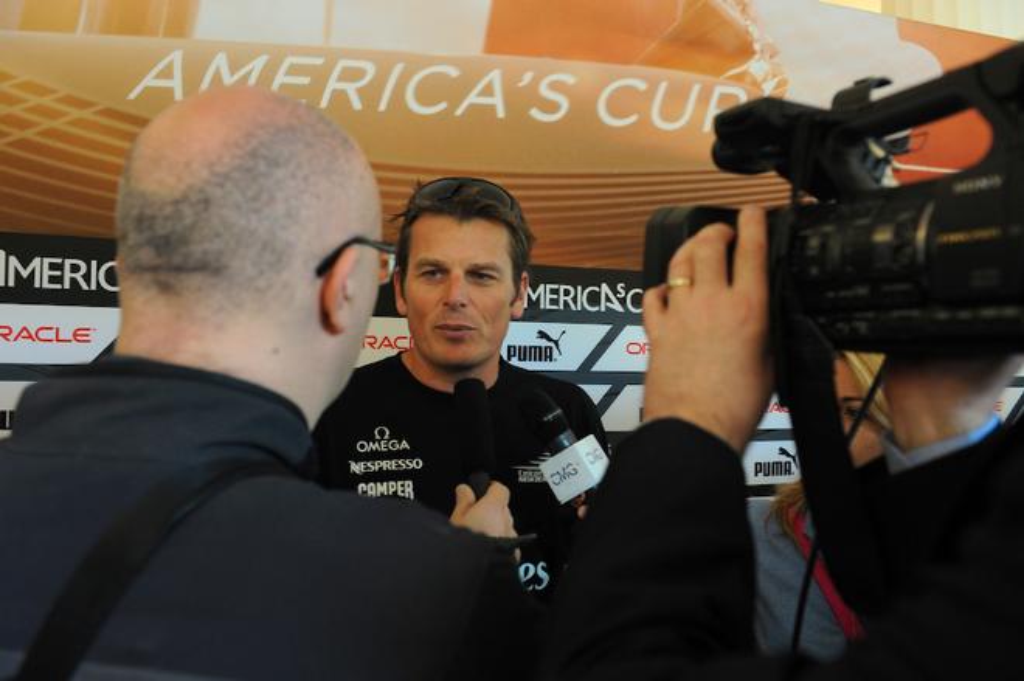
How far away does the black microphone at column 475, row 433 sit from the point where this was shot? Answer in meters.
1.47 metres
How far apart, point to point, are the black microphone at column 475, row 433 and the eyeglasses at column 456, row 186? Answer in meters.
0.41 metres
Find the distance between the man being interviewed at column 449, row 351 and the blonde woman at column 798, row 535. Answer in meters.
0.50 metres
Tell me the distance from the viewpoint to the blonde woman. Answer in meters.
1.43 metres
